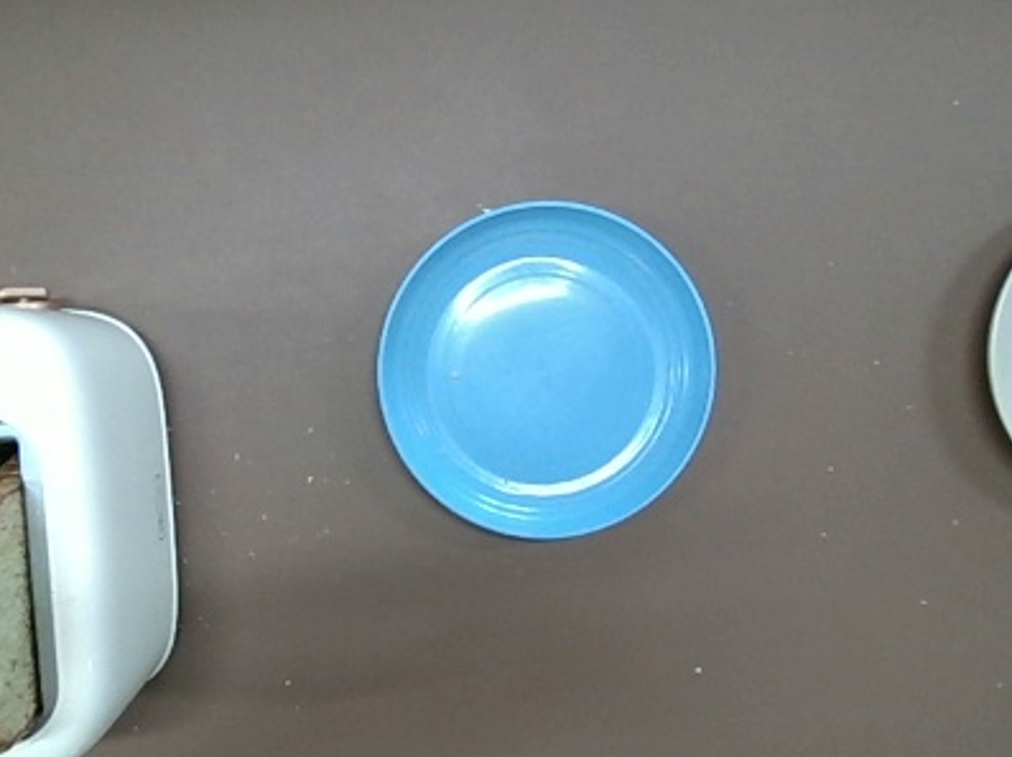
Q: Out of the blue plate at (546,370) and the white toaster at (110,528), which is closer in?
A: white toaster
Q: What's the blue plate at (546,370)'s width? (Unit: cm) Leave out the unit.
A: 19.9
